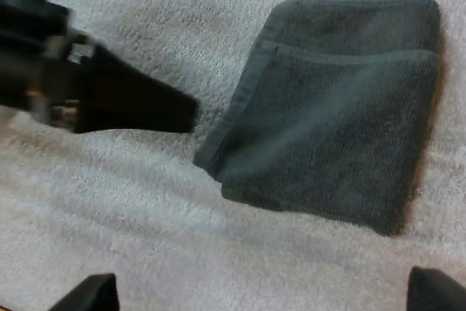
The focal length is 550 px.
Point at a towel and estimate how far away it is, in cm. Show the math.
Position in the image: (320, 132)
Opposite edges: (296, 210), (342, 0)
Size in pixels = √((342 - 296)² + (210 - 0)²) = 215 px
Physical size ≈ 16.3 cm
Distance from the camera = focal length × physical size / size in pixels = 550 × 16.3 / 215 = 41.7 cm
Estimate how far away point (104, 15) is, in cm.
49.5
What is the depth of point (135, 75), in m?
0.328
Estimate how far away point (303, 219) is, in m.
0.399
